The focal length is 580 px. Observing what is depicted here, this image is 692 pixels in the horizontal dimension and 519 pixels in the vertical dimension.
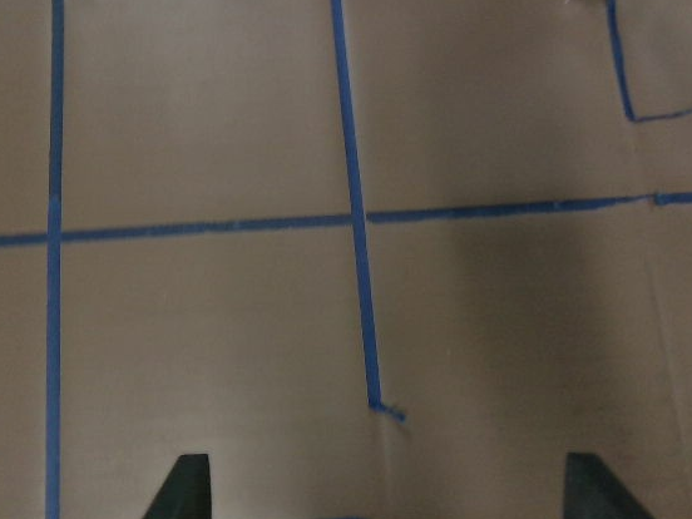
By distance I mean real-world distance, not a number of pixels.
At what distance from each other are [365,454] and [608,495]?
333mm

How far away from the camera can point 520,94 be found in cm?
50.3

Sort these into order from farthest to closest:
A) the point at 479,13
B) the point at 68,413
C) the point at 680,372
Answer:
1. the point at 479,13
2. the point at 680,372
3. the point at 68,413

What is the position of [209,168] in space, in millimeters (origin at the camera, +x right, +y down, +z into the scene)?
(-111, -74, 475)

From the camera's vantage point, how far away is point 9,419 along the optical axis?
430mm

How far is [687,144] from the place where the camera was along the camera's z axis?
502mm

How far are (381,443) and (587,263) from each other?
0.725ft

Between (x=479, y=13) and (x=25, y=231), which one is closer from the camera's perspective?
(x=25, y=231)

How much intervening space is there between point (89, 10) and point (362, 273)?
32.5 cm

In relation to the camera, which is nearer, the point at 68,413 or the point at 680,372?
the point at 68,413

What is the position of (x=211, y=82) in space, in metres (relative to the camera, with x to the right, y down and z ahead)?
(-0.113, -0.149, 0.489)

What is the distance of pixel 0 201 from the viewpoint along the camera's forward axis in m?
0.460

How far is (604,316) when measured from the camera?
0.468m

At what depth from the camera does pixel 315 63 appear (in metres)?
0.498

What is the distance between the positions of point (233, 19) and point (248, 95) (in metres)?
0.073

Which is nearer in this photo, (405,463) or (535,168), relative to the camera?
(405,463)

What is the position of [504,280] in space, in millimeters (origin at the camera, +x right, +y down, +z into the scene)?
(128, 17, 469)

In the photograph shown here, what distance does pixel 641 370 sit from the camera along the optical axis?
0.462m

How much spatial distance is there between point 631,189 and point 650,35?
0.491 feet

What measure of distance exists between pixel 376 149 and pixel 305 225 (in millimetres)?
88

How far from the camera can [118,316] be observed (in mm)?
448

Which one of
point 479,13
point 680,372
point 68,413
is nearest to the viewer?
point 68,413

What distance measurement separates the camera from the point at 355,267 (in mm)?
465
